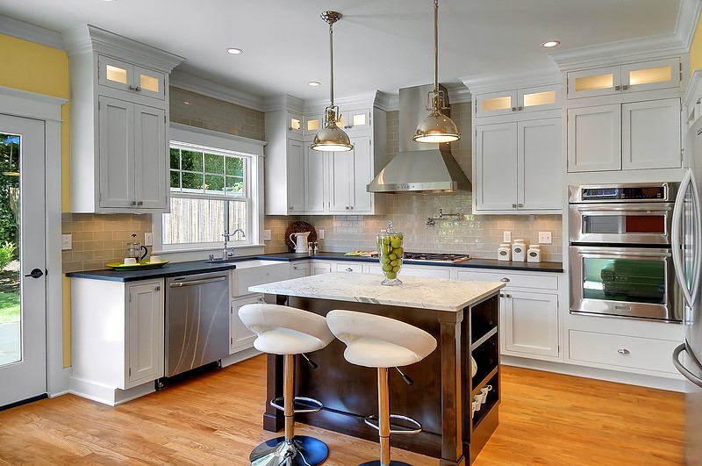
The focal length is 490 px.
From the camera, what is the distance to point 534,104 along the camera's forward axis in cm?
477

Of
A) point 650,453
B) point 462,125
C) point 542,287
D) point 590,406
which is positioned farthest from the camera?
point 462,125

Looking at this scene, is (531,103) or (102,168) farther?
(531,103)

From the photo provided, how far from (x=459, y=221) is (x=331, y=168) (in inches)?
63.9

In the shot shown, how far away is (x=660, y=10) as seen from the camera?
10.8 feet

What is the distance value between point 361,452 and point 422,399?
48 centimetres

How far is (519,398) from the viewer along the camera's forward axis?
3.71 metres

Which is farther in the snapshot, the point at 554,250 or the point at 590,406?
the point at 554,250

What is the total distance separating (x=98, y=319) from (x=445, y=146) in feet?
11.8

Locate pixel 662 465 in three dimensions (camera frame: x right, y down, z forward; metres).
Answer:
(1.71, 1.28, 2.68)

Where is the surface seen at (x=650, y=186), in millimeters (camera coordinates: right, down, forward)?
(2377, -369, 3875)

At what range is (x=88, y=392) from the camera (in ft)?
12.3

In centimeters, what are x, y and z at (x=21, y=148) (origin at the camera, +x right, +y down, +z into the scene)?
(-239, -61, 354)

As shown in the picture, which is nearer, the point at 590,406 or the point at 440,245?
the point at 590,406

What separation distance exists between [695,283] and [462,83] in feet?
11.3

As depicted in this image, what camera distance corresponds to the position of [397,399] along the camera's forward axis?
113 inches

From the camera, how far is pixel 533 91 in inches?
184

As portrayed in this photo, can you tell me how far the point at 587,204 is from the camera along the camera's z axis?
4129 mm

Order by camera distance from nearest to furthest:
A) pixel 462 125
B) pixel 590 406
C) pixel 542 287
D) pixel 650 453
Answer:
pixel 650 453
pixel 590 406
pixel 542 287
pixel 462 125

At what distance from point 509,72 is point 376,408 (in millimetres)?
3411

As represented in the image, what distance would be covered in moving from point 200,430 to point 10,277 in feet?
5.86

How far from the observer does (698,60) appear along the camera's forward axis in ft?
10.7

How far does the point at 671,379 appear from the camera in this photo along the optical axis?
388 centimetres
